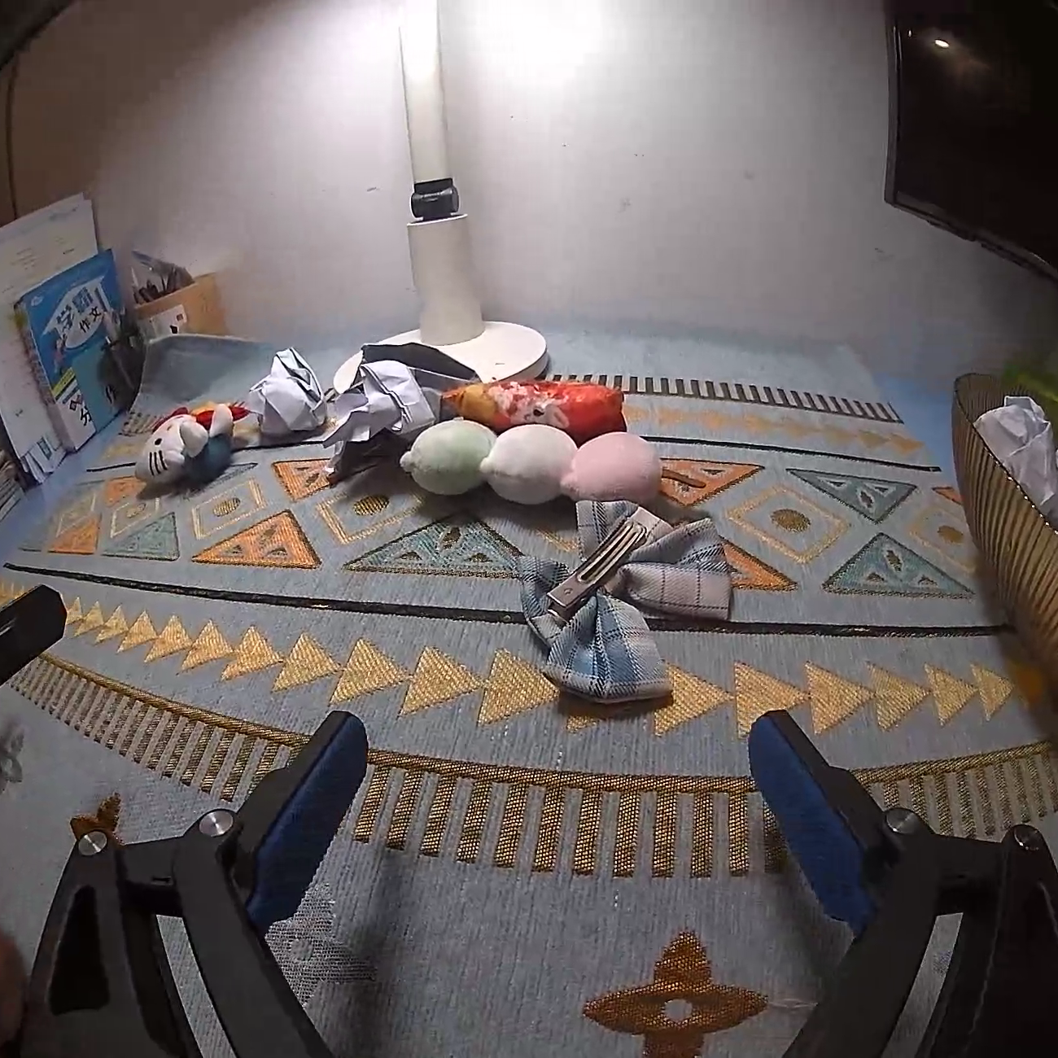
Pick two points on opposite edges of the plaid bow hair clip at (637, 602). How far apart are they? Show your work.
Real size ~ 7.3 cm
Opposite edges: (522, 602), (729, 602)
Size in the image = 729 - 522 = 207 px
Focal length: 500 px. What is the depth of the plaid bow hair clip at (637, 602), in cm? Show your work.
Distance = focal length * real size / size in the image = 500 * 7.3 / 207 = 17.6 cm
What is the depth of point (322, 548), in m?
0.210
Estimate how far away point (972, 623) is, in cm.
16.0
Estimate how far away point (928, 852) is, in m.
0.054
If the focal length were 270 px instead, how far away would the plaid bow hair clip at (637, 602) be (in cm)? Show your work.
Distance = focal length * real size / size in the image = 270 * 7.3 / 207 = 9.5 cm
